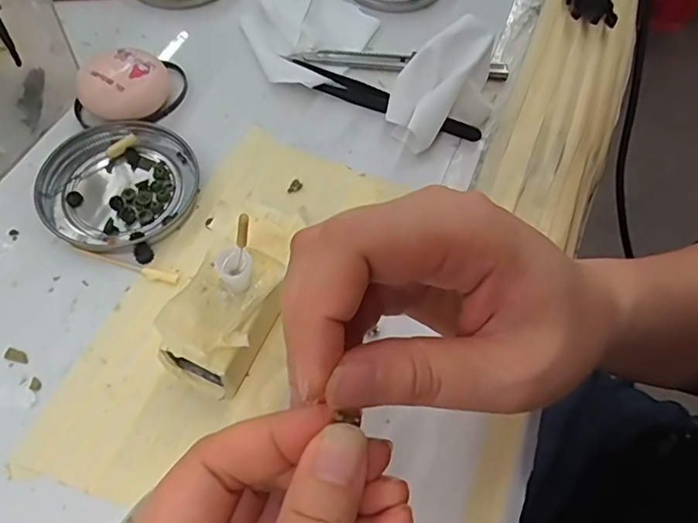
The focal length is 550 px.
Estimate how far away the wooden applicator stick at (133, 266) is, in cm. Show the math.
Edge pixels: (75, 247), (176, 284)
Real size: about 5.3 cm
Size in pixels = sqrt((176 - 75)^2 + (284 - 247)^2) = 108 px
Distance from the camera = focal length * real size / size in pixels = 550 * 5.3 / 108 = 27.0 cm
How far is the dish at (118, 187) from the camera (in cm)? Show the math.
Edge pixels: (33, 186), (198, 186)
Real size: about 8.6 cm
Size in pixels = 198 - 33 = 165 px
Distance from the camera = focal length * real size / size in pixels = 550 * 8.6 / 165 = 28.7 cm
